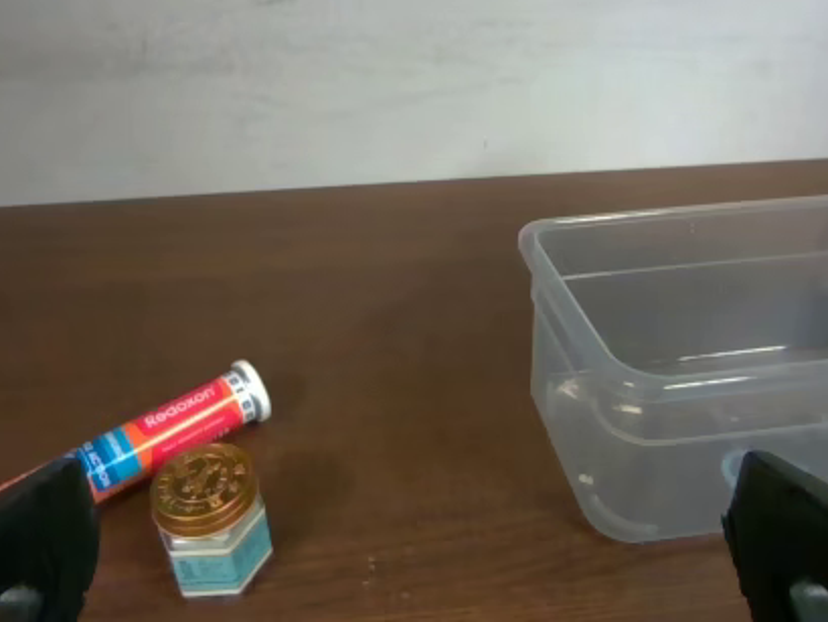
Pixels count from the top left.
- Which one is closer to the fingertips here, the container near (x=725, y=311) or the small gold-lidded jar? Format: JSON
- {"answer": "small gold-lidded jar"}
